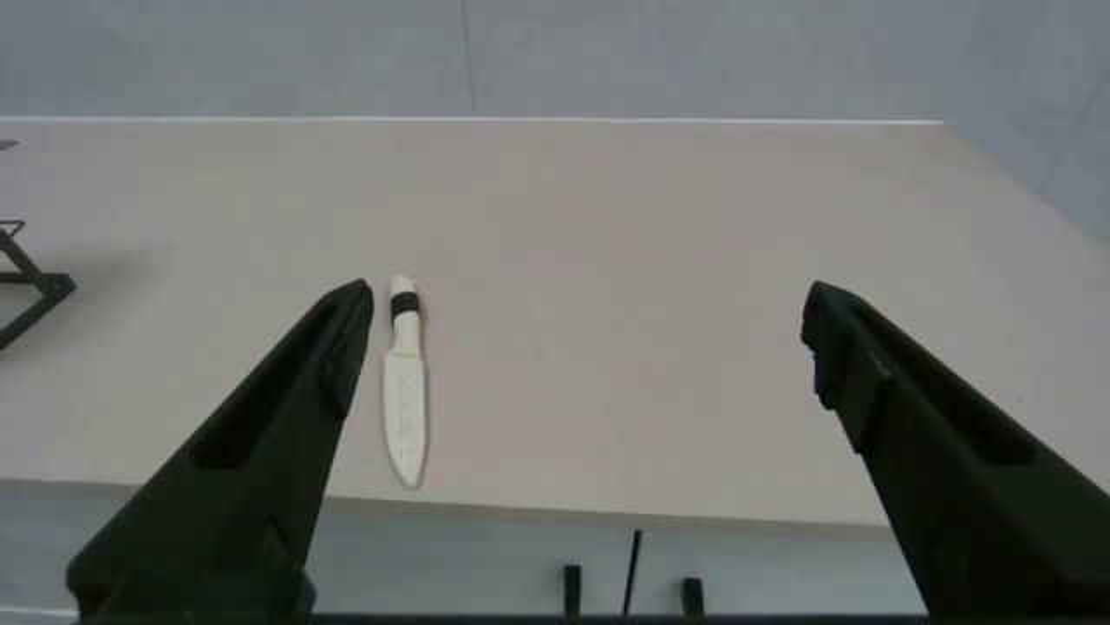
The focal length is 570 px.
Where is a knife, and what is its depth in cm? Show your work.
Pixel: (404, 384)
Edges: (381, 382), (424, 381)
Size in pixels = sqrt((424 - 381)^2 + (382 - 381)^2) = 43 px
True size ≈ 2.9 cm
Distance = focal length * true size / size in pixels = 570 * 2.9 / 43 = 38.4 cm
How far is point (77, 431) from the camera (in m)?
0.356
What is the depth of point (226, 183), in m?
0.596
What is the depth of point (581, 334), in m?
0.412
